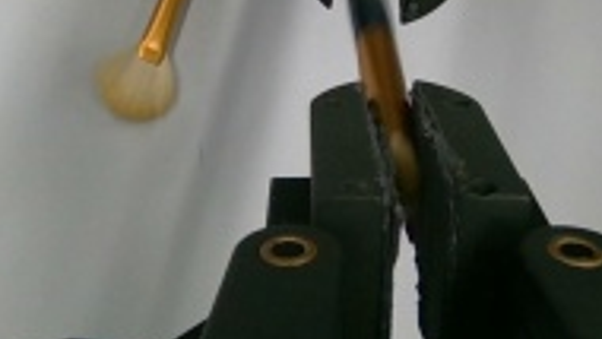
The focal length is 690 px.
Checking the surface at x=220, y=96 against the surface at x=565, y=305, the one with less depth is the surface at x=565, y=305.
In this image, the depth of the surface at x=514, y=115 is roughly 9 inches.
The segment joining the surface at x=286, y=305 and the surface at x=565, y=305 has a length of 1 inch.
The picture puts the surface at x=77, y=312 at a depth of 9 inches.
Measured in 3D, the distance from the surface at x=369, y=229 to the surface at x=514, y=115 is 7 inches.
